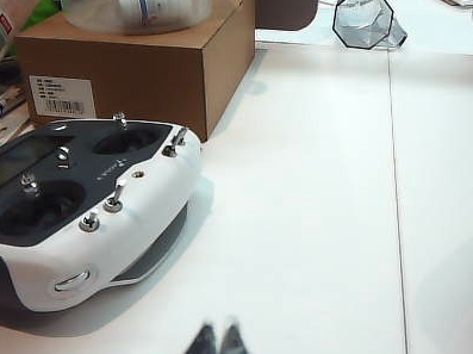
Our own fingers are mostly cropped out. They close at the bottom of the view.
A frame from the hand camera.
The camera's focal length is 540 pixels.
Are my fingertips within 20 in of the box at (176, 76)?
yes
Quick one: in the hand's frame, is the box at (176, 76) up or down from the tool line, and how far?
down by 4.1 in
